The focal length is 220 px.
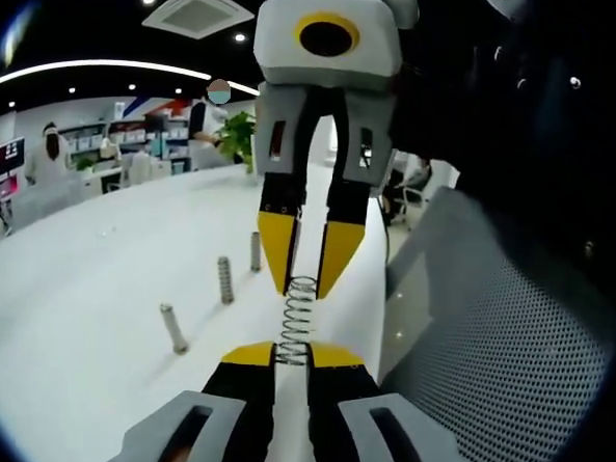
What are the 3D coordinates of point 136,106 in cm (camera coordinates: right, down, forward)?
(-348.4, -265.1, 294.7)

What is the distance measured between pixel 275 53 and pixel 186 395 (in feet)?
0.50

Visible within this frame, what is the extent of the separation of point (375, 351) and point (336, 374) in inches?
6.45

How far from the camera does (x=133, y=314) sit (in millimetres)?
184

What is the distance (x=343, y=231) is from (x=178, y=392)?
0.18 m

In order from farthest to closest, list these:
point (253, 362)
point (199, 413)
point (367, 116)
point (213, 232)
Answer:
point (213, 232)
point (367, 116)
point (253, 362)
point (199, 413)

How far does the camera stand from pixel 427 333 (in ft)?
0.62

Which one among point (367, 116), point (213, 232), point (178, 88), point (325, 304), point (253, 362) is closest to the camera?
point (253, 362)

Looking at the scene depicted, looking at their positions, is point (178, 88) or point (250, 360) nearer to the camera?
point (250, 360)

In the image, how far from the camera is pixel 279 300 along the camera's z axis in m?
0.26

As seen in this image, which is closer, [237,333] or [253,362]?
[253,362]

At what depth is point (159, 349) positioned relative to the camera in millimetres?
154

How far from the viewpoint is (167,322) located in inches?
5.61

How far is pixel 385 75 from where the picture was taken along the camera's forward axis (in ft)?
0.30

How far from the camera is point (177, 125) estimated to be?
12.680ft

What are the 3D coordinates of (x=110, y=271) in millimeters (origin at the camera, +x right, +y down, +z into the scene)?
(-318, 62, 244)

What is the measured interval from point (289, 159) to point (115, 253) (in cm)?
39.7

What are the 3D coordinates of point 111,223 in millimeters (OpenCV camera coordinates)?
(-531, -26, 420)

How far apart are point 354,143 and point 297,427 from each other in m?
0.20

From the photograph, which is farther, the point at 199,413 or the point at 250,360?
the point at 250,360

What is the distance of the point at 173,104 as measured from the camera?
3694 mm

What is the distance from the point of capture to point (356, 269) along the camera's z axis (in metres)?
0.35
